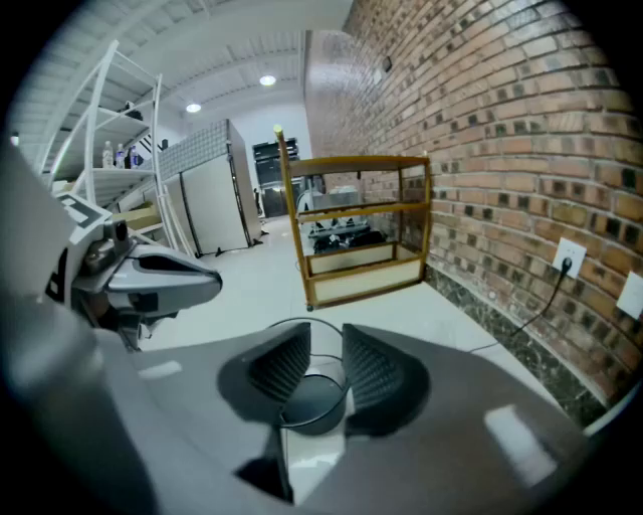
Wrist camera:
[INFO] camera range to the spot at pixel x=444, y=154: 0.504 metres
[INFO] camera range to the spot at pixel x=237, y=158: 1.761 metres
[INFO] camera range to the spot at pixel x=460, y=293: 0.541 metres
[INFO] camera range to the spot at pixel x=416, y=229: 0.834 metres
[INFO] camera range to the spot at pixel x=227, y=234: 1.920 metres
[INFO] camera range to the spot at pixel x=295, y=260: 1.397 metres
